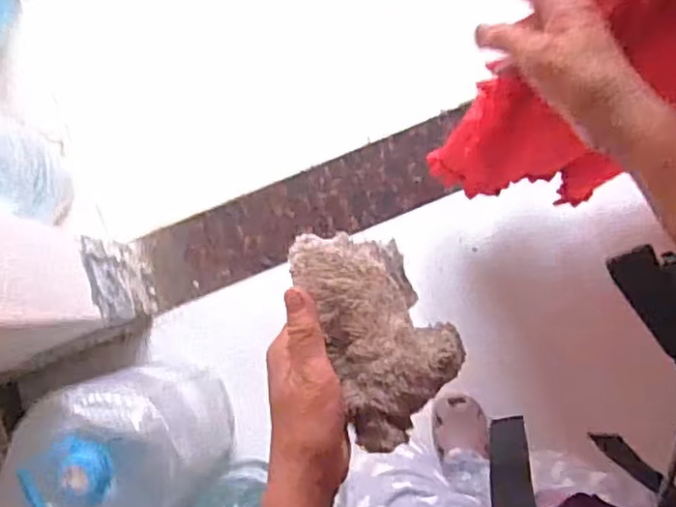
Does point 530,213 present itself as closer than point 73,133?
Yes

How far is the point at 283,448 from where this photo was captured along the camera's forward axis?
0.41 meters

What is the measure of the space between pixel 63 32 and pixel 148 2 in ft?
0.64

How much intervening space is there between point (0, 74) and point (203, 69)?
1.389 feet

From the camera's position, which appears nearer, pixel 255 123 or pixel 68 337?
pixel 68 337

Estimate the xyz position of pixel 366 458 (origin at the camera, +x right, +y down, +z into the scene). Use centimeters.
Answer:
(3.3, 24.1, 80.2)

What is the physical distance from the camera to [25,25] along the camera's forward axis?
4.720 ft

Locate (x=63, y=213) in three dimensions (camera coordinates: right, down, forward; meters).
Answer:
(-0.586, -0.086, 1.450)

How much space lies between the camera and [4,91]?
143.5cm

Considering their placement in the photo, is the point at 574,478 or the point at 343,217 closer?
the point at 574,478

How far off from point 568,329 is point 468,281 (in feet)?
0.69

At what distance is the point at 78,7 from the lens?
146.7cm

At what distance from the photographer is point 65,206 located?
144.6 cm

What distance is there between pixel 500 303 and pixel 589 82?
98.5cm

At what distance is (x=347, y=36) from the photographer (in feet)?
4.96

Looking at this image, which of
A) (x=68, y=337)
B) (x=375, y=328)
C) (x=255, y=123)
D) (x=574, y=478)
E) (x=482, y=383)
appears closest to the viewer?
(x=375, y=328)

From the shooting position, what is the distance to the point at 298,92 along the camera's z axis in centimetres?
154.9

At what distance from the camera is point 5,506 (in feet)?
3.06

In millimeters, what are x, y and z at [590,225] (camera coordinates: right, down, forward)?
(443, -48, 1193)

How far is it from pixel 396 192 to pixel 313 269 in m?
0.93

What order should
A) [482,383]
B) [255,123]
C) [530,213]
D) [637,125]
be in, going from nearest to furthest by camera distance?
1. [637,125]
2. [530,213]
3. [482,383]
4. [255,123]

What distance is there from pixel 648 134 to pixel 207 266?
3.532 feet

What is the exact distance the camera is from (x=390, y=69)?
4.897ft
